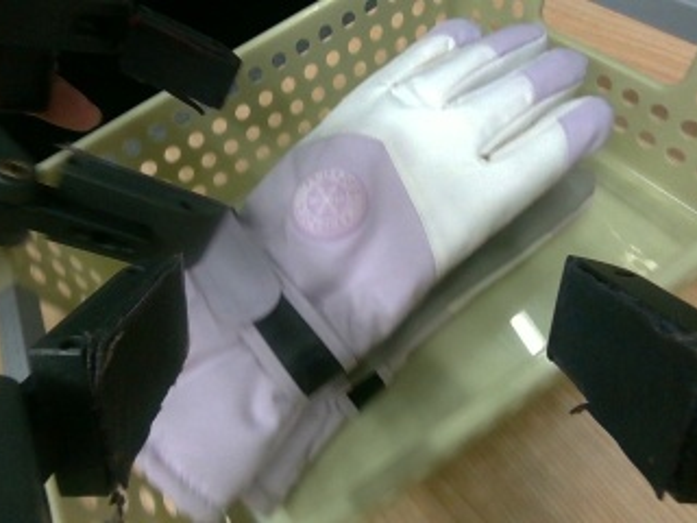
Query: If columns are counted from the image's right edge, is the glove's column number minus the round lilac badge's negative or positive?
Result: negative
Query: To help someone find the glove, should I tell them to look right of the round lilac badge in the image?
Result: yes
